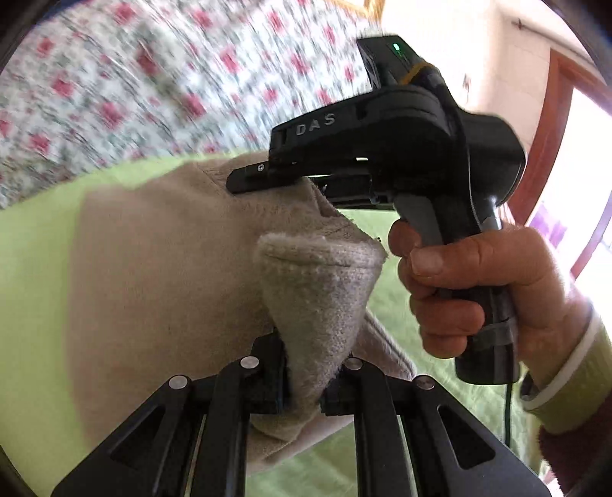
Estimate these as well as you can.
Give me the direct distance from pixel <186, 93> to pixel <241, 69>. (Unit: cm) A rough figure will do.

11 cm

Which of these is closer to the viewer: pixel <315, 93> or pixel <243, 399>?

pixel <243, 399>

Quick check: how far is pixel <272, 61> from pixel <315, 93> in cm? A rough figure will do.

13 cm

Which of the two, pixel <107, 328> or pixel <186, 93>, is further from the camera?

pixel <186, 93>

